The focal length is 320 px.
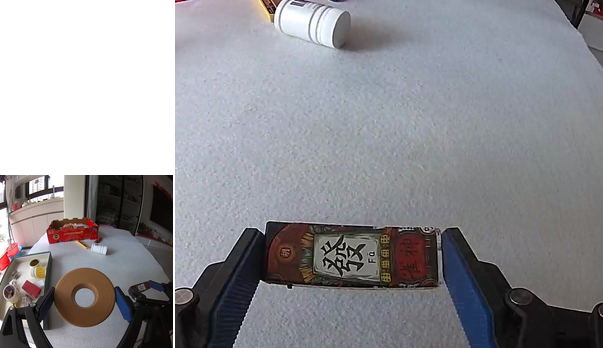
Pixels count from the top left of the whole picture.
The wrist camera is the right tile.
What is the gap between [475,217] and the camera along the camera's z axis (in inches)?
8.04

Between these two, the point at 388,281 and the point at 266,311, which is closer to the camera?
the point at 388,281

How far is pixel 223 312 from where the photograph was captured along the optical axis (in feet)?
0.234

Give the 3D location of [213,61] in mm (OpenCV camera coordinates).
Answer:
(-169, -109, 262)

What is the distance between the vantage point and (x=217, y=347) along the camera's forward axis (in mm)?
63

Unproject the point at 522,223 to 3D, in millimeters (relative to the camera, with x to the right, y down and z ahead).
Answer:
(93, 35, 206)

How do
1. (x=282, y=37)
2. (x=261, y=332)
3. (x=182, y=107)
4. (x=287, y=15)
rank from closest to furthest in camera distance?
1. (x=261, y=332)
2. (x=182, y=107)
3. (x=287, y=15)
4. (x=282, y=37)

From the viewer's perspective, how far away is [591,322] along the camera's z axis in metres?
0.070

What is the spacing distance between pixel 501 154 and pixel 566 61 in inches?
8.34

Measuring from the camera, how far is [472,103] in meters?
0.266

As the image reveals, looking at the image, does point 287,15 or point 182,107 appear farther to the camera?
point 287,15

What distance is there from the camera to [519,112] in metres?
0.269

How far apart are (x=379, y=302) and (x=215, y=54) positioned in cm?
27.3

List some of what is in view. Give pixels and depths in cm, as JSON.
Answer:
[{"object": "small printed box", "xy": [351, 253], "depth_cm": 11.2}]

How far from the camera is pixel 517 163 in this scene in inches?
9.25

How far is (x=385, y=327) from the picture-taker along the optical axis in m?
0.158

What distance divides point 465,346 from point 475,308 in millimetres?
98

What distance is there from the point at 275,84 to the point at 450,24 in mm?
219
